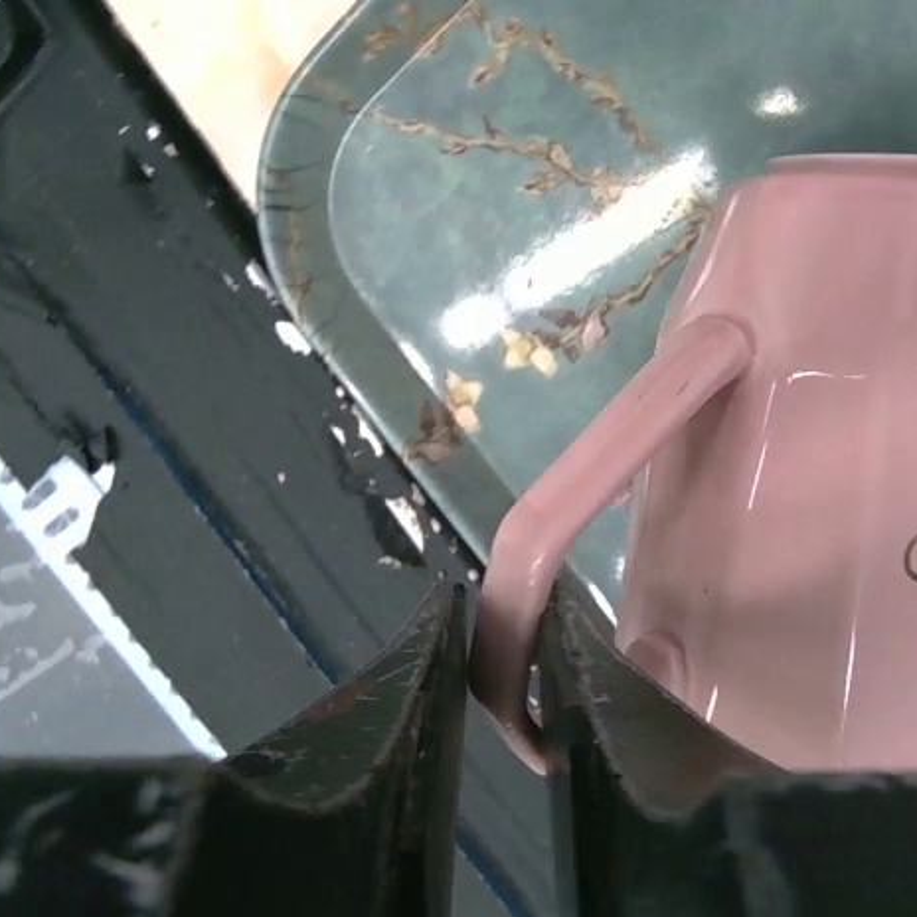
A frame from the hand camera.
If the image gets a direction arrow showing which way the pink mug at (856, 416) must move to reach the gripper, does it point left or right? left
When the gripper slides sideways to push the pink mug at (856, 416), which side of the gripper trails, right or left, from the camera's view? left
